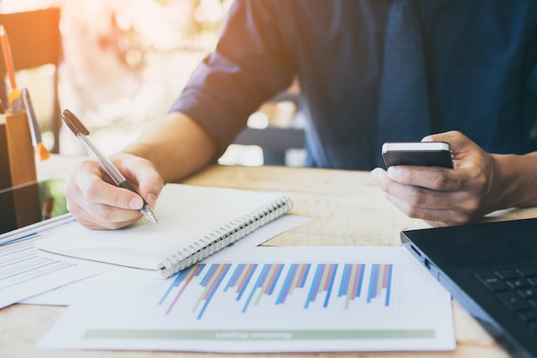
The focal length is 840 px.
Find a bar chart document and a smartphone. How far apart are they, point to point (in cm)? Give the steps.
Bar chart document: at (273, 305), depth ≈ 59.3 cm
Smartphone: at (418, 154), depth ≈ 66.3 cm
Offset across the image ≈ 15.8 cm
Depth offset = 66.3 - 59.3 = 7.0 cm
Total distance = √(offset across the image² + depth offset²) = √(15.8² + 7.0²) = 17.3 cm
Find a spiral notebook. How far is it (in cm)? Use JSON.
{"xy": [174, 230], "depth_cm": 69.4}
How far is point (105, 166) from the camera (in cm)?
72.2
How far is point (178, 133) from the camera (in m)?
0.911
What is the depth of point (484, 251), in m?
0.628
